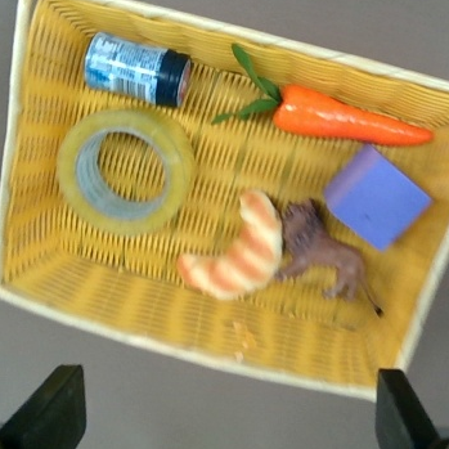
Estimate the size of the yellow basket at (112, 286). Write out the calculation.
Actual size ≈ 37.2 cm
Opposite edges: (7, 140), (448, 254)
Size in the image = √((448 − 7)² + (254 − 140)²) = 455 px
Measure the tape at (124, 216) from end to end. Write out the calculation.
Actual size ≈ 11.4 cm
Opposite edges: (57, 172), (192, 172)
Size in the image = 192 − 57 = 135 px
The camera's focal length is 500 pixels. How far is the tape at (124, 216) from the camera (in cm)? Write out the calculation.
Depth = focal length × actual size ÷ size in the image = 500 × 11.4 ÷ 135 = 42.2 cm
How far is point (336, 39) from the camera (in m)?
0.439
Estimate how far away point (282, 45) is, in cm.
35.5
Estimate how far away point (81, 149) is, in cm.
41.8
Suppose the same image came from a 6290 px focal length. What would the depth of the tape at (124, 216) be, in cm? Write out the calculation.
Depth = focal length × actual size ÷ size in the image = 6290 × 11.4 ÷ 135 = 531.2 cm
